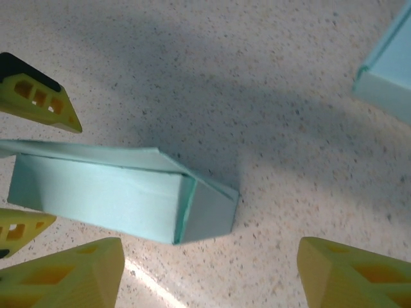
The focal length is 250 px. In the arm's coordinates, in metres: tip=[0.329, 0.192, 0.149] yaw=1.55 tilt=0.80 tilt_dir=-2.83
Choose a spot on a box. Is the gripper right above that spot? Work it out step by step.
Box: at (96, 190)
Spot straight below the gripper: (260, 237)
Error right in the image ≈ -0.086 m
Error up in the image ≈ 0.032 m
Image right, in the arm's axes = (cos(yaw), sin(yaw)) = (cos(1.55), sin(1.55)) = (0.021, 1.000)
Image up, in the arm's axes = (-sin(yaw), cos(yaw)) = (-1.000, 0.021)
Move = error right · image right + error up · image up = -0.086 · (0.021, 1.000) + 0.032 · (-1.000, 0.021) = (-0.034, -0.085) m
Target = tip + move = (0.329, 0.192) + (-0.034, -0.085) = (0.295, 0.107) m
Length of the move = √((-0.034)² + (-0.085)²) = 0.092 m
Lined up (within 0.02 m)? 0.092 ≥ 0.02, so no
